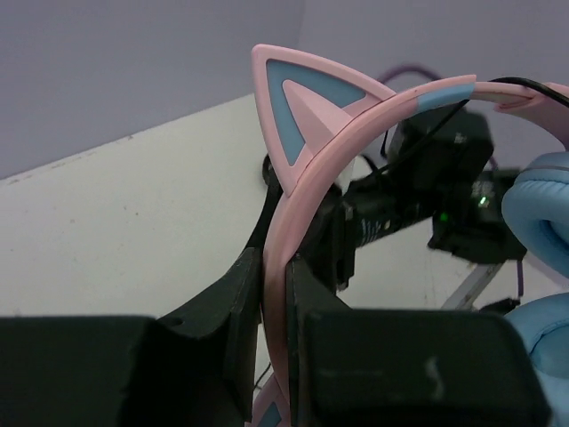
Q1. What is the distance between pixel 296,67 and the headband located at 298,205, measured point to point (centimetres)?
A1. 4.6cm

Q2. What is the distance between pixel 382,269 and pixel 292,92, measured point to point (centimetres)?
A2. 60.6cm

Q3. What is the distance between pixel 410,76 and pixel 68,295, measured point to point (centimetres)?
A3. 77.9cm

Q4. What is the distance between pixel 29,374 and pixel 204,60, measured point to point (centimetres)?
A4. 85.0cm

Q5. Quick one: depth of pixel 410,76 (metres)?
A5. 0.754m

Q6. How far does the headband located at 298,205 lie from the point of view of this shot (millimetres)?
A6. 121mm

